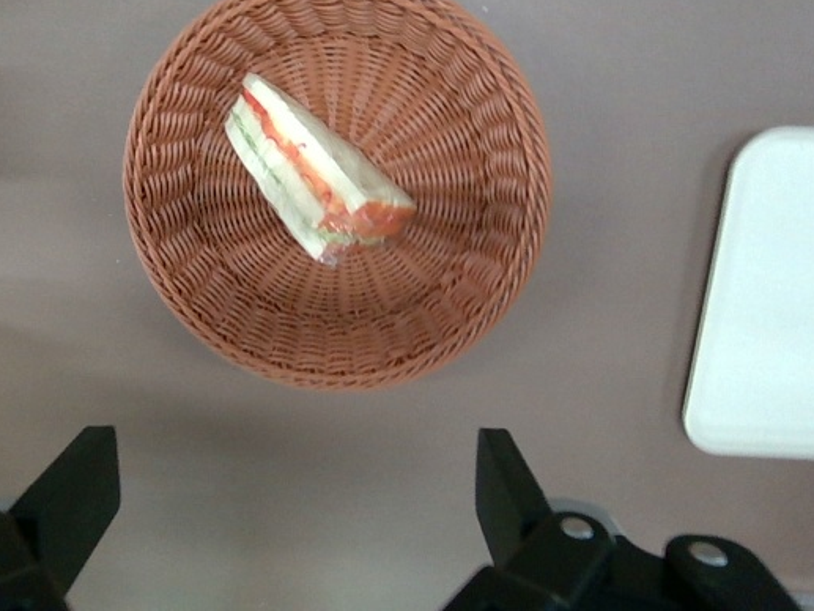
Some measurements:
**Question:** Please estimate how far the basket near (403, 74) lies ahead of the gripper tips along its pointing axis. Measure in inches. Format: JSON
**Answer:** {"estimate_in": 11.6}

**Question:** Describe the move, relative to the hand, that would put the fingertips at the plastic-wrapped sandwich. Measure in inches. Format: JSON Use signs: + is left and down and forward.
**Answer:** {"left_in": -0.2, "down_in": -1.7, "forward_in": 7.7}

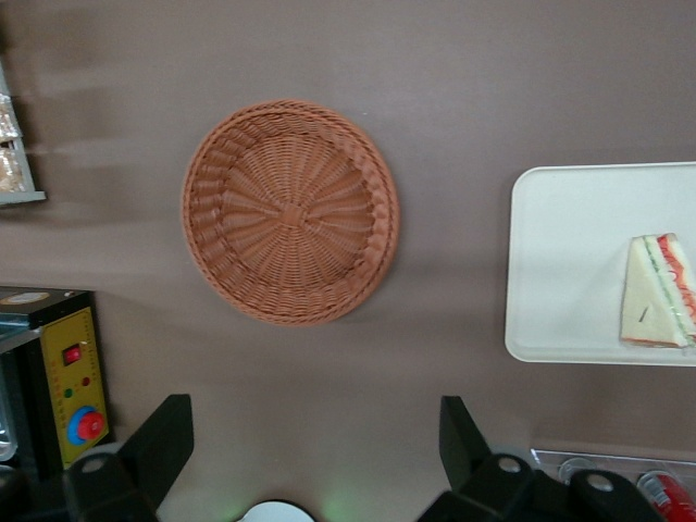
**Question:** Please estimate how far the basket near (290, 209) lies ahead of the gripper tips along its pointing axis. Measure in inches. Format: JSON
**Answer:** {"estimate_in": 17.1}

